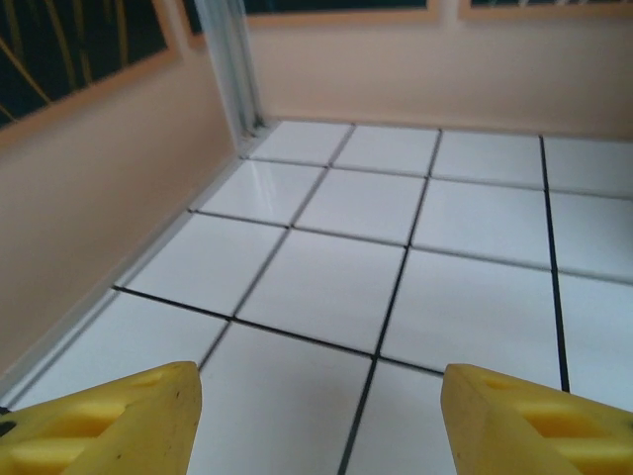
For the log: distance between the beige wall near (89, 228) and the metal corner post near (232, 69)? 0.273 metres
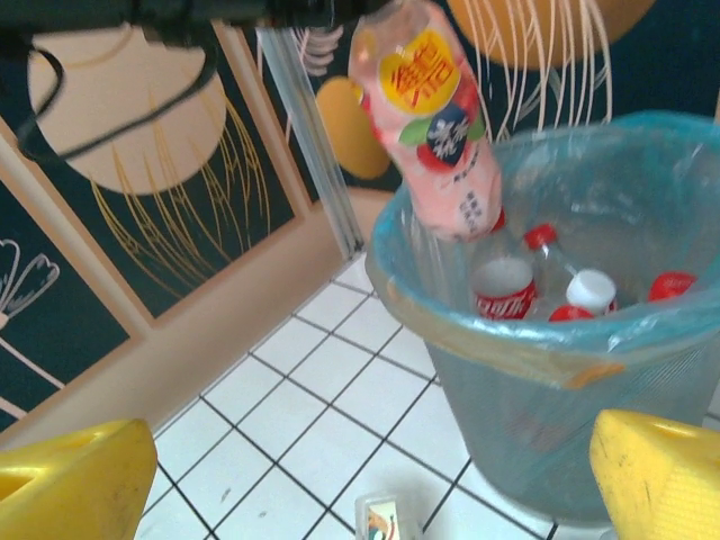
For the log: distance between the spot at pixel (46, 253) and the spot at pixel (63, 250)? 0.019 metres
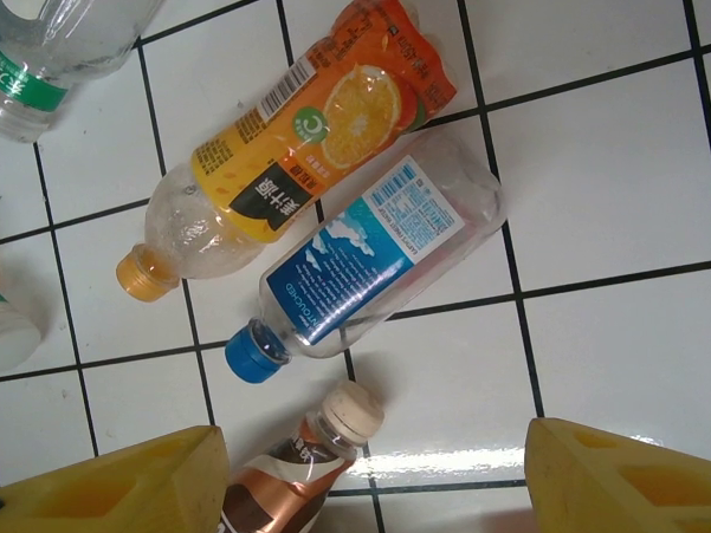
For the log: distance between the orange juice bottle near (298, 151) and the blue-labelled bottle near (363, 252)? 0.056 metres
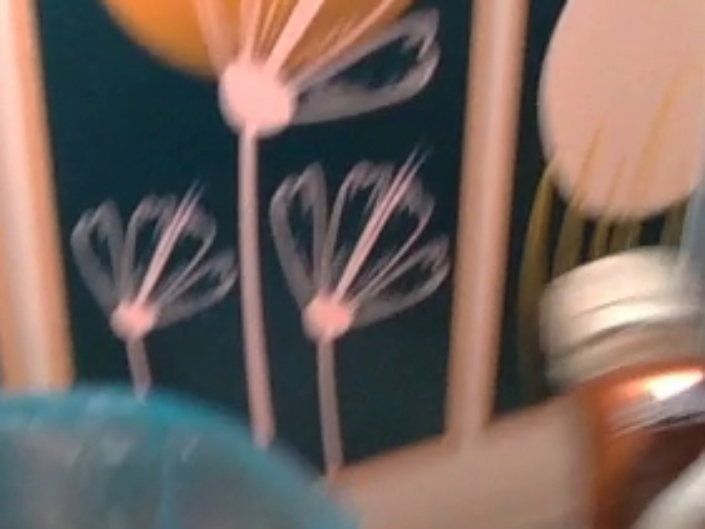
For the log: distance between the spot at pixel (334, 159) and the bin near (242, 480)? 0.287 metres
